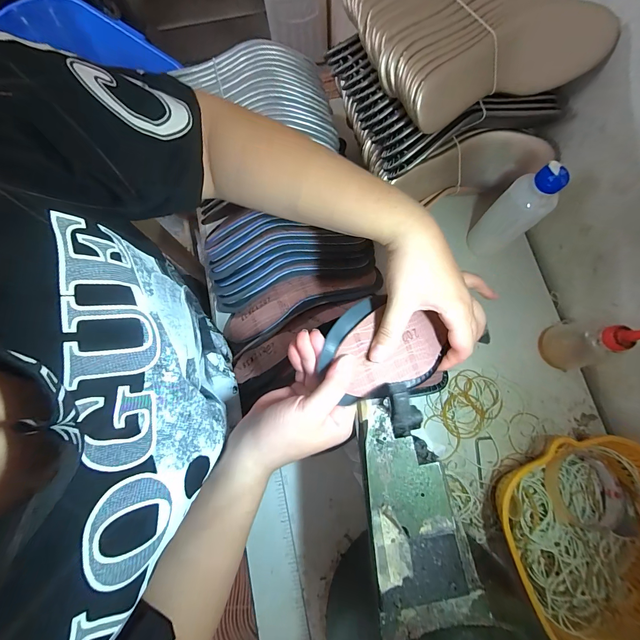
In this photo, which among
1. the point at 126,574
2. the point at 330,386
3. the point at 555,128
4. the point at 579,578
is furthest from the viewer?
the point at 555,128

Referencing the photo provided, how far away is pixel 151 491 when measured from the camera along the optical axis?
0.687 ft

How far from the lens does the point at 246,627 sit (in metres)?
0.759

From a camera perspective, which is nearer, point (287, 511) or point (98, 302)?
point (98, 302)

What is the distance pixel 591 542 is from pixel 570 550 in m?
0.029

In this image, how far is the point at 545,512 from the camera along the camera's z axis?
36.5cm

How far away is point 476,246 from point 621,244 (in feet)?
0.556

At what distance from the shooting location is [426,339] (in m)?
0.304

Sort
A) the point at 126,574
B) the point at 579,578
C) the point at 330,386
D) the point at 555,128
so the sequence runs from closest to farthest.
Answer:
the point at 126,574, the point at 330,386, the point at 579,578, the point at 555,128

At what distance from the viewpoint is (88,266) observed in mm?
199

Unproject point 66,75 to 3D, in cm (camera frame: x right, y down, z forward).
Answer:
(-16.6, -16.1, 20.9)

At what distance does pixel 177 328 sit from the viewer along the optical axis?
262 millimetres

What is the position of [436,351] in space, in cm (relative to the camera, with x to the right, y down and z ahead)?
(11.3, 3.0, 30.5)

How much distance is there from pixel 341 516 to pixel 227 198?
1.397 ft

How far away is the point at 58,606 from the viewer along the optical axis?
0.166 metres

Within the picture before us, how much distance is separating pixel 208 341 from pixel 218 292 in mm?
136

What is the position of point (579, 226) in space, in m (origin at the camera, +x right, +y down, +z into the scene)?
(0.349, -0.126, 0.413)

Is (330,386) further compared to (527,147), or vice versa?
(527,147)

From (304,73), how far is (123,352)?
462 millimetres

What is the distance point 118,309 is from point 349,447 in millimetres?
345

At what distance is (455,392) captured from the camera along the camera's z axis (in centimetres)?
45.7

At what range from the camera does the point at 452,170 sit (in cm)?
43.9

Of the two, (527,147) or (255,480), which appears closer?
(255,480)
